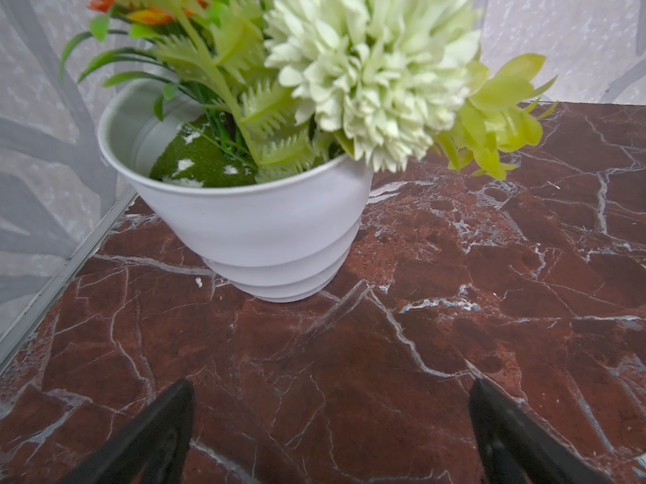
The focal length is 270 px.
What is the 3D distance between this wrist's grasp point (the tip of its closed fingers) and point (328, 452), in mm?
71

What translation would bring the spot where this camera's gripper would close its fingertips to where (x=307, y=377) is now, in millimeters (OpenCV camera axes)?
(-13, 26, 68)

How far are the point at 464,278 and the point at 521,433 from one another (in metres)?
0.141

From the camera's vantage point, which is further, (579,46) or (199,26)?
(579,46)

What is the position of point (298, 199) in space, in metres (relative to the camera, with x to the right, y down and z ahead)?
(-0.008, -0.014, 0.098)

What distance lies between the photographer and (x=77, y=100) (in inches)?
11.34

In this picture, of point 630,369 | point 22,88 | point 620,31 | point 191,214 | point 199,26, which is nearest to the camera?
point 199,26

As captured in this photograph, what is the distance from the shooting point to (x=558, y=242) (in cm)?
21.0

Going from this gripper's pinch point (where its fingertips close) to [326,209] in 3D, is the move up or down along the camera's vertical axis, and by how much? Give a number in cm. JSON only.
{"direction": "up", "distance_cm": 6.3}

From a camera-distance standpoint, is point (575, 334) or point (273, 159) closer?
point (273, 159)

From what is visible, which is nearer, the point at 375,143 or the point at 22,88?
the point at 375,143

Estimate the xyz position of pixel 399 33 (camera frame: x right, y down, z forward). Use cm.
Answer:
(1.8, -4.6, 6.3)

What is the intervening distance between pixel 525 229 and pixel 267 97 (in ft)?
0.755

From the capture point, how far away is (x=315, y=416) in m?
0.152

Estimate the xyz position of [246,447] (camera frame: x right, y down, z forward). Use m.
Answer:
(-0.041, 0.102, 0.146)

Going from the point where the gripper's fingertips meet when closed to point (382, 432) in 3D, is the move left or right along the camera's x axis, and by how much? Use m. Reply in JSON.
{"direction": "right", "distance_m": 0.028}

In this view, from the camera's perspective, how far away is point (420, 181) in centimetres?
26.0

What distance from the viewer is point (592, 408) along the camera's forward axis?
145mm

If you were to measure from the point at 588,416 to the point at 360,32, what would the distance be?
20.9 cm

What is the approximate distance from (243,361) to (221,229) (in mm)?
101

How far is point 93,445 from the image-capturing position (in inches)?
5.98

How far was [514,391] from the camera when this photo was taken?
0.499 ft

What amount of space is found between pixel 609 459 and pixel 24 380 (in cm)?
33.2

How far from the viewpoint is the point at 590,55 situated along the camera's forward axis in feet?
1.060

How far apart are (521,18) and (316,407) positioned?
17.43 inches

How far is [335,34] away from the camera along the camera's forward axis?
0.213 ft

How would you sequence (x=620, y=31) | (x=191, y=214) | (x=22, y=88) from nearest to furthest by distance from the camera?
1. (x=191, y=214)
2. (x=22, y=88)
3. (x=620, y=31)
